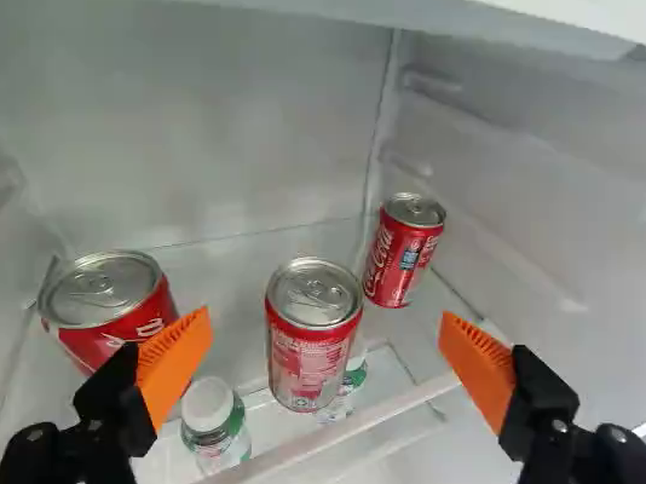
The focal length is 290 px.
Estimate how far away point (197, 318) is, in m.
0.160
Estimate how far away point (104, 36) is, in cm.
22.1
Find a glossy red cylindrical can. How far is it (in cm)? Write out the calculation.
Pixel: (306, 357)
Edges: (266, 334), (355, 334)
Apparent span = 355 - 266 = 89 px
True span: about 5.0 cm
Distance from the camera = focal length * true span / apparent span = 290 * 5.0 / 89 = 16.3 cm
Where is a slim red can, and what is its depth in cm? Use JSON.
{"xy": [404, 253], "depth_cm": 24.5}
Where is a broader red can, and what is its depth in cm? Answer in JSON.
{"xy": [105, 301], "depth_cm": 14.1}
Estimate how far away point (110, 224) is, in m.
0.301
